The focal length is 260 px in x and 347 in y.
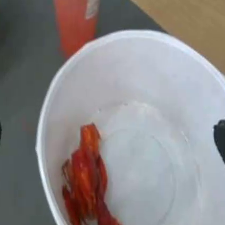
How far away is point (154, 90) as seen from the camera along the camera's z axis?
0.38m

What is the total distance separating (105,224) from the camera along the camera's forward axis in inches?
11.61

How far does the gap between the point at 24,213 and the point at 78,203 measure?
71 millimetres

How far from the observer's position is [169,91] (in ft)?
1.22

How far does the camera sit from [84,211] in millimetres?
310

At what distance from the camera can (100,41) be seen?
0.33 metres

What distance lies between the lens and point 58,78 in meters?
0.29

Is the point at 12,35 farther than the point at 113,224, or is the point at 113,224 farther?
the point at 12,35

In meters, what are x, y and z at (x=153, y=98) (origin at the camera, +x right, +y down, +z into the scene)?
(0.060, -0.015, 0.386)

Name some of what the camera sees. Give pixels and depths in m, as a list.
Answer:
- bowl (143,158): 0.365 m

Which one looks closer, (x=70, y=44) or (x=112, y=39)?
(x=112, y=39)

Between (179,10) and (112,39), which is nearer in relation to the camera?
(112,39)

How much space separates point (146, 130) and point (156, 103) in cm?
3.3

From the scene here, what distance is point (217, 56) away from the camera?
18.72 inches

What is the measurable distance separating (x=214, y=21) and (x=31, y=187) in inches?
16.03

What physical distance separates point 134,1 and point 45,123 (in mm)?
316

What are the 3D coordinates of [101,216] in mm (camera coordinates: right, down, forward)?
(-14, 91, 295)

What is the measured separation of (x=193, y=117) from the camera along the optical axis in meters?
0.36
